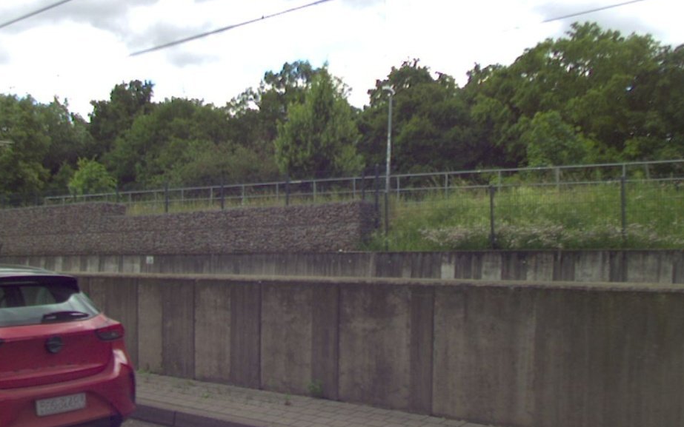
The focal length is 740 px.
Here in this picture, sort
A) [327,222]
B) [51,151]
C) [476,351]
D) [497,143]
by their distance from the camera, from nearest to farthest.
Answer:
[476,351]
[327,222]
[497,143]
[51,151]

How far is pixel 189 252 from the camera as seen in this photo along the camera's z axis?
20.7 meters

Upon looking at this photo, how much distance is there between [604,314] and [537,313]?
0.46 m

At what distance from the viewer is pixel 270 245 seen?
1902cm

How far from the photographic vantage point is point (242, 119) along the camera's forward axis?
51.4 m

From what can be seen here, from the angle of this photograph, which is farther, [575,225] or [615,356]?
[575,225]

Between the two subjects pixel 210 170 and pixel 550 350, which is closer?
pixel 550 350

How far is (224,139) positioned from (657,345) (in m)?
47.6

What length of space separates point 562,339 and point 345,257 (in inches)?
466

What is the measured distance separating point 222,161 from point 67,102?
29973 millimetres

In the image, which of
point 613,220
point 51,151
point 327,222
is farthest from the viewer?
point 51,151

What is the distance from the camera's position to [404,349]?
597cm

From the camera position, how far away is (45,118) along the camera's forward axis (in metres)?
58.9

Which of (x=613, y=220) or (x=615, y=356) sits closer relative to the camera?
(x=615, y=356)

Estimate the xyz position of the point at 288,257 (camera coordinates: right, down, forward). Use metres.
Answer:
(-1.34, 1.05, 18.03)

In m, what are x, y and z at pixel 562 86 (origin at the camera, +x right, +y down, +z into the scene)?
(13.60, -7.70, 48.56)

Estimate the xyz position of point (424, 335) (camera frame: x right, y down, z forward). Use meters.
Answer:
(0.64, 0.94, 5.90)

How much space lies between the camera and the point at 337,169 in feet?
89.5

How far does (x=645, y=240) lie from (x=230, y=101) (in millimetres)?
42937

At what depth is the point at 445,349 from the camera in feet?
18.9

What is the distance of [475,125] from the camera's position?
46507 mm

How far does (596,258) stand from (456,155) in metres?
33.9

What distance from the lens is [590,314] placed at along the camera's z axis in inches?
205
